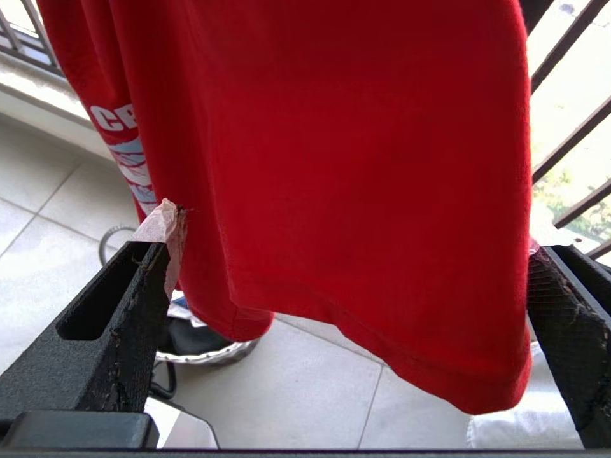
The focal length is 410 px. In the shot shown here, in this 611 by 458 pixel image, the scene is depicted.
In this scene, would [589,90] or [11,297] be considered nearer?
[589,90]

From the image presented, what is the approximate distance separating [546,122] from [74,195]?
1.364m

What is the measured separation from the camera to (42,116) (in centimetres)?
129.7

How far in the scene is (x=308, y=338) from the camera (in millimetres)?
1212

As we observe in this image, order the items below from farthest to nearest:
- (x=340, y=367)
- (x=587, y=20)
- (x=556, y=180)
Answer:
(x=340, y=367) > (x=556, y=180) > (x=587, y=20)

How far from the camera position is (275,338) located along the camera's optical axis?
3.936 feet

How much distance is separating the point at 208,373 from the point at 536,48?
106.4cm

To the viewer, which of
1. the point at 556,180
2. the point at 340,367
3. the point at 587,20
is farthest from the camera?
the point at 340,367

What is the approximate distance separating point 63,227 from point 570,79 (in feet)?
4.584

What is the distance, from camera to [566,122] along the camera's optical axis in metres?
0.738

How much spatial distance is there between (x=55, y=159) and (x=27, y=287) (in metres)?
0.463

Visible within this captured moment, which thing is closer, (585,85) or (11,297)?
(585,85)

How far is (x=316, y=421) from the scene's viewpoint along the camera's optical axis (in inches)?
43.83

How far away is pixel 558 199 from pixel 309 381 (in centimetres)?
78.6

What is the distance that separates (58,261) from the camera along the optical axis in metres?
1.262

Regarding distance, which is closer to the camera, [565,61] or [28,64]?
[565,61]

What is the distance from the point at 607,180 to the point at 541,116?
19.4 centimetres

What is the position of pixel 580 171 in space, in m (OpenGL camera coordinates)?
(0.551, 0.116, -0.808)

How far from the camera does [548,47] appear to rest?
65.1cm

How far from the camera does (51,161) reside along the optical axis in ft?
4.643

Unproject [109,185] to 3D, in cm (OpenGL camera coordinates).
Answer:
(-66.3, 14.8, -139.7)

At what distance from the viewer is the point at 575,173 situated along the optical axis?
2.676 ft

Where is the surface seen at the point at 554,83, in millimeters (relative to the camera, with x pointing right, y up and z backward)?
(430, 253, -698)
